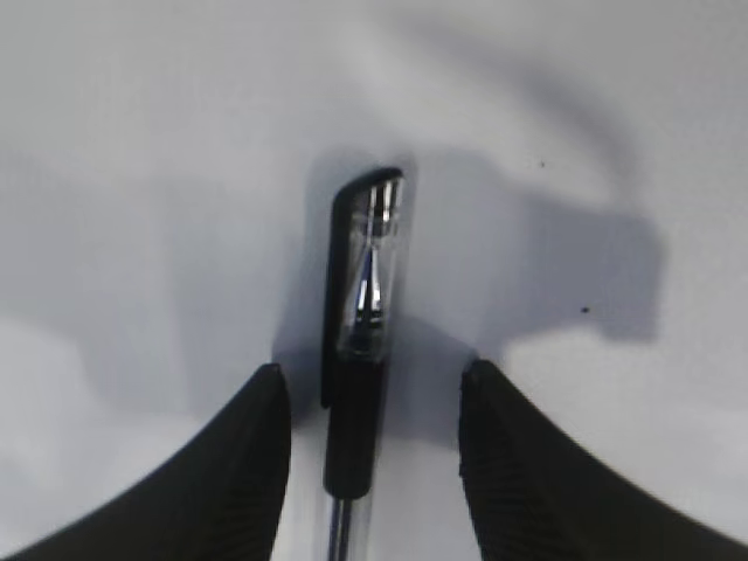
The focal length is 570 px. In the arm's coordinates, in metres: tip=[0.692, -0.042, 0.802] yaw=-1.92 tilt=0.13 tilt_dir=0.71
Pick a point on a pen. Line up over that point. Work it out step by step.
Pen: at (365, 304)
Spot straight below the gripper: (370, 378)
Gap right in the picture ≈ -0.001 m
Gap up in the picture ≈ 0.019 m
Picture right, in the arm's axes = (cos(yaw), sin(yaw)) = (cos(-1.92), sin(-1.92)) = (-0.342, -0.940)
Picture up, in the arm's axes = (-sin(yaw), cos(yaw)) = (0.940, -0.342)
Move = gap right × picture right + gap up × picture up = -0.001 × (-0.342, -0.940) + 0.019 × (0.940, -0.342) = (0.018, -0.006) m
New position = tip + move = (0.692, -0.042) + (0.018, -0.006) = (0.710, -0.048) m
Length of the move = √(0.018² + (-0.006)²) = 0.019 m
Lined up before moving (within 0.02 m)? 0.019 < 0.02, so yes
